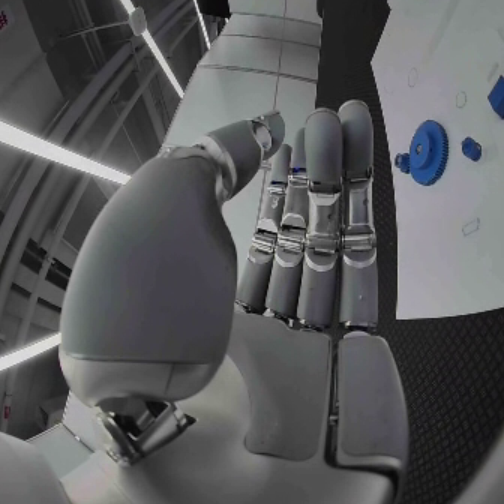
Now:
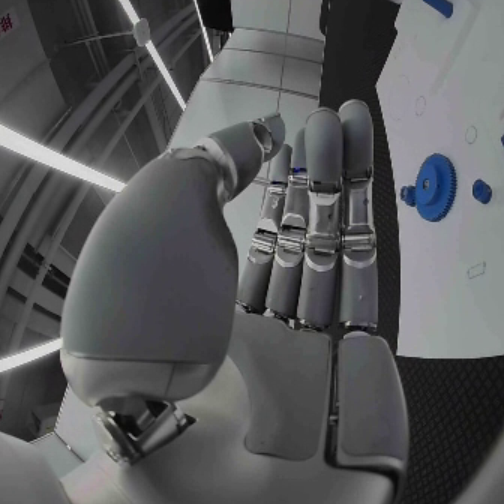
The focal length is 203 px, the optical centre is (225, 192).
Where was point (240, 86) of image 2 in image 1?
[238, 71]
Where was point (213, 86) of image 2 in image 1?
[211, 72]
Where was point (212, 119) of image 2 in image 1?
[210, 105]
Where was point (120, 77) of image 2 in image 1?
[117, 67]
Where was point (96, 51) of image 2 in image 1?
[92, 43]
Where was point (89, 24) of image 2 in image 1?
[84, 16]
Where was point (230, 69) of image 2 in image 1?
[227, 55]
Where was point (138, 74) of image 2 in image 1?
[135, 64]
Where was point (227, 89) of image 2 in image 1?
[225, 75]
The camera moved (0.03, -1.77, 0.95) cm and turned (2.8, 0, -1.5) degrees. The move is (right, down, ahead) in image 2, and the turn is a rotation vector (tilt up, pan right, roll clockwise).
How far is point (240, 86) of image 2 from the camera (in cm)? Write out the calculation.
In image 1: (238, 71)
Lens distortion: too large to triangulate
Depth by eye ≈ 191.1 cm
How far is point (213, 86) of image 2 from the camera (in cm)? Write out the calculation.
In image 1: (211, 72)
Lens distortion: too large to triangulate
Depth by eye ≈ 195.8 cm
